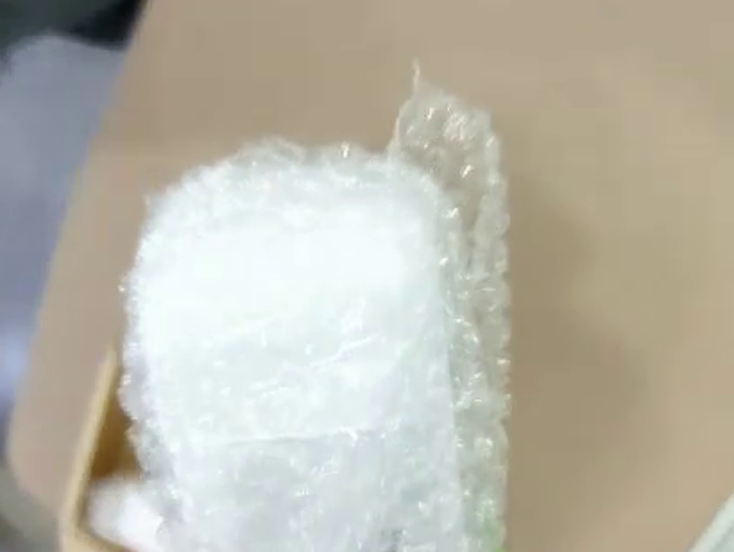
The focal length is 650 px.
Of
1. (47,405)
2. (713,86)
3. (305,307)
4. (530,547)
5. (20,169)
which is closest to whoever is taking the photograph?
(305,307)

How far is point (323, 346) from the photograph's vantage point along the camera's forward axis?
90mm

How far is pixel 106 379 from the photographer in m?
0.437

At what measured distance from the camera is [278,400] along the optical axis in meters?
0.091

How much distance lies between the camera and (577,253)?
0.453 metres

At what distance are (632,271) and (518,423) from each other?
14.3cm

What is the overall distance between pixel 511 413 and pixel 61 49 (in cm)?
154.2

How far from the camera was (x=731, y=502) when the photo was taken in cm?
57.1

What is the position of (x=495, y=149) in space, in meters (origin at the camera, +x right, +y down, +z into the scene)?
(0.090, -0.090, 0.448)

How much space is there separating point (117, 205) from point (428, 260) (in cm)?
48.5

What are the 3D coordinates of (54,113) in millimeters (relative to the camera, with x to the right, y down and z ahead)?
(-809, -442, 1539)

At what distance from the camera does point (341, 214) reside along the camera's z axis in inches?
3.72

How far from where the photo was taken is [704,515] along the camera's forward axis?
0.454 metres

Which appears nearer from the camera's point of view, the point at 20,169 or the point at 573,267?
the point at 573,267

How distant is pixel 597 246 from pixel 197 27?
0.350 meters

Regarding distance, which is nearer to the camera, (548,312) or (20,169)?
(548,312)

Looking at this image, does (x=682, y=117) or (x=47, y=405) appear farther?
(x=47, y=405)

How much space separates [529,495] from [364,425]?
0.439 metres

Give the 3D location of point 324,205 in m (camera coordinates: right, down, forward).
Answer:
(-0.006, -0.011, 0.096)

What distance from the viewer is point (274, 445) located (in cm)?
9.1

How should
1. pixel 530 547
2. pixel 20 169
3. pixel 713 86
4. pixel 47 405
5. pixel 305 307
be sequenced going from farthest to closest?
pixel 20 169 → pixel 47 405 → pixel 530 547 → pixel 713 86 → pixel 305 307

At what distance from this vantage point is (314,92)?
0.476 meters

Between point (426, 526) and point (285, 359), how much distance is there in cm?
3.3
